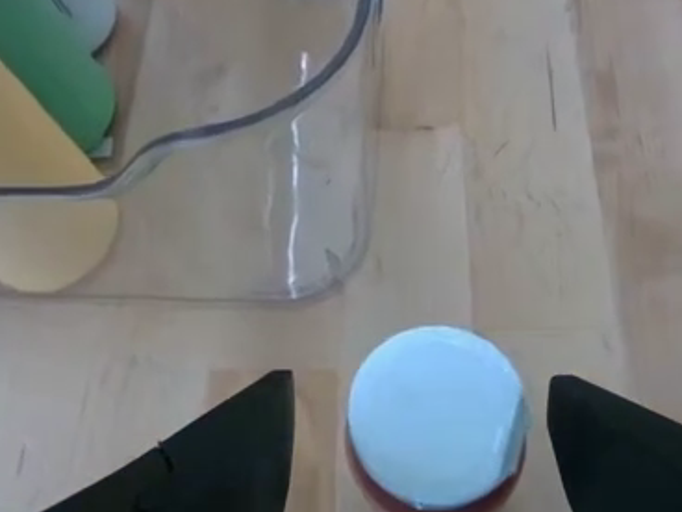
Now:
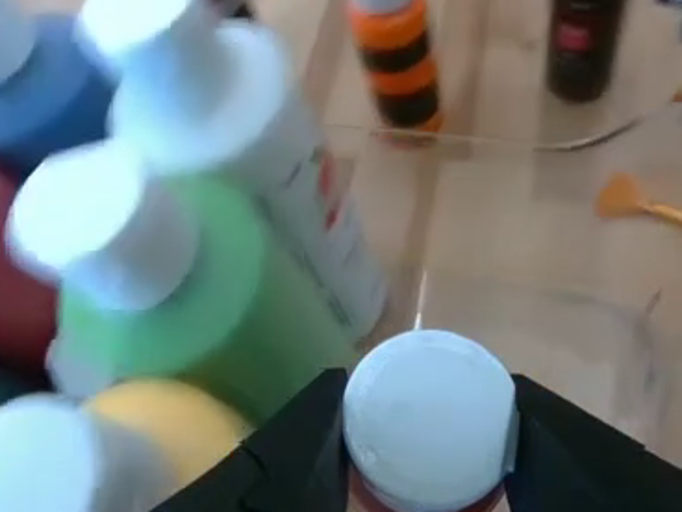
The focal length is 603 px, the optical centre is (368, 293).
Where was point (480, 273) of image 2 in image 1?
out of view
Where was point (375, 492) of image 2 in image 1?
moved
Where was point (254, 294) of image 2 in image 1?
out of view
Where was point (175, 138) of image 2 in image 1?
out of view
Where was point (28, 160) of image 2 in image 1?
out of view
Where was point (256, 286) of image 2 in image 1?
out of view
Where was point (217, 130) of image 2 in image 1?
out of view
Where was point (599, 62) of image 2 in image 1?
out of view
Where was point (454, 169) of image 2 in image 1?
out of view
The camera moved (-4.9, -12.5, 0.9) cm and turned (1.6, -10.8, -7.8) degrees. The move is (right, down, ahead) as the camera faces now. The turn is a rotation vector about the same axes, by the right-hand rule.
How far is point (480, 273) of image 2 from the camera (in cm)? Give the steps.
Match in image 1: out of view, so can't triangulate
Depth by eye ≈ 26.8 cm
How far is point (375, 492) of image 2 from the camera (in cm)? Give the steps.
Match in image 1: it moved, so can't triangulate
Depth by eye ≈ 8.8 cm
